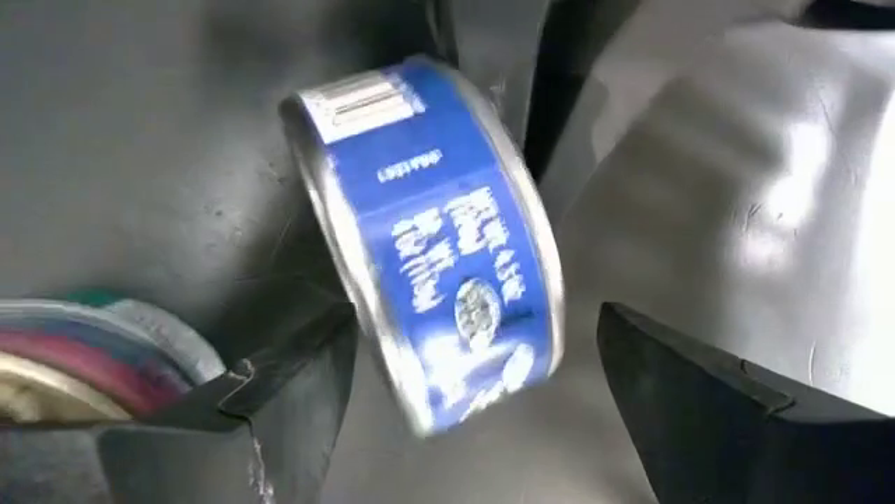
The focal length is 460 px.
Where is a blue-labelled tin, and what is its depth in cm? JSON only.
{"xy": [421, 184], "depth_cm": 7.4}
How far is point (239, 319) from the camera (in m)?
0.143
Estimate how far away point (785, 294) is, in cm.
21.9
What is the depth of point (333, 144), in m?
0.075
